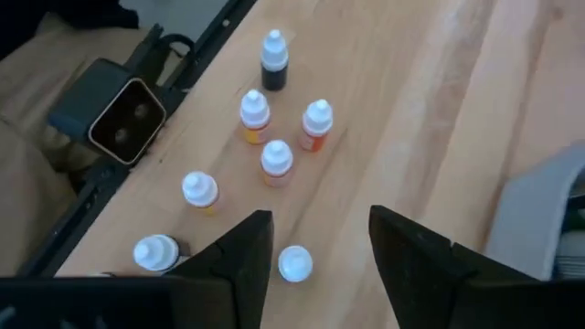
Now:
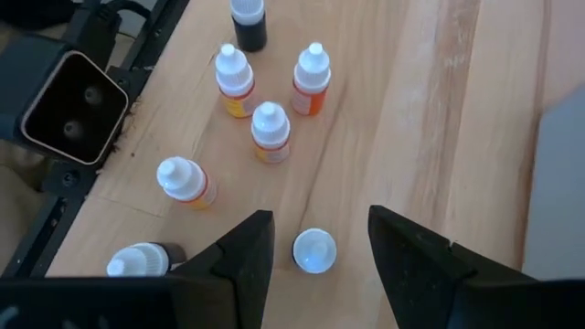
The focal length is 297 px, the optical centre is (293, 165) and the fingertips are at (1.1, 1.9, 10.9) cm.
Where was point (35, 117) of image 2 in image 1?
[98, 125]
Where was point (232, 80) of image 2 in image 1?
[252, 117]
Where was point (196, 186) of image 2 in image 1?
[209, 197]
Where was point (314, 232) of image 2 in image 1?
[296, 249]
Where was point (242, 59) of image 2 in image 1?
[263, 102]
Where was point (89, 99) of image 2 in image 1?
[137, 113]
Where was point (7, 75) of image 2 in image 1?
[85, 91]
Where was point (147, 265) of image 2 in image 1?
[163, 254]
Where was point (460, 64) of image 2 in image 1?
[445, 127]
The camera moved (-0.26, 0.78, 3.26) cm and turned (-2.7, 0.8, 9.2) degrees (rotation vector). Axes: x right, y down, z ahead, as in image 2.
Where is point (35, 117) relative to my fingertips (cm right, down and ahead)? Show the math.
Same point in image 1: (98, 125)
Lens distortion: small
With the camera's turn undone = (98, 125) rotated by (2.7, -0.8, -9.2) degrees = (86, 143)
Parallax in x = 86 - 35 = 51 px
Pixels from centre = 86 - 293 = -207 px
Depth = (focal length · move right - pixels from centre · move ahead) / parallax = (297 · (-0.26) - (-207) · 3.26) / 51 = (-77.22 - (-674.82)) / 51 = 597.6 / 51 = 11.7 cm
Right of the camera = (x - centre x) · depth / focal length = (35 - 293) · 11.7 / 297 = -10.2 cm
Down from the camera = (y - centre y) · depth / focal length = (117 - 165) · 11.7 / 297 = -1.9 cm
From the fingertips = (right, down, depth) - fingertips = (-10.2, -1.9, 11.7) - (1.1, 1.9, 10.9) = (-11.3, -3.8, 0.8) cm
Would closing now pinch that exact spot? no
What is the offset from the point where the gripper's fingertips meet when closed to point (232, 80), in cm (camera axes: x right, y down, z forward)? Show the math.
Same point in image 1: (252, 117)
Lens distortion: small
With the camera's turn undone = (252, 117) rotated by (2.7, -0.8, -9.2) degrees = (239, 110)
Parallax in y = 110 - 80 = 30 px
Pixels from centre = 110 - 165 = -55 px
Depth = (focal length · move down - pixels from centre · move ahead) / parallax = (297 · 0.78 - (-55) · 3.26) / 30 = (231.66 - (-179.3)) / 30 = 410.96 / 30 = 13.7 cm
Right of the camera = (x - centre x) · depth / focal length = (232 - 293) · 13.7 / 297 = -2.8 cm
Down from the camera = (y - centre y) · depth / focal length = (80 - 165) · 13.7 / 297 = -3.9 cm
From the fingertips = (right, down, depth) - fingertips = (-2.8, -3.9, 13.7) - (1.1, 1.9, 10.9) = (-3.9, -5.8, 2.8) cm
Would closing now pinch that exact spot? no
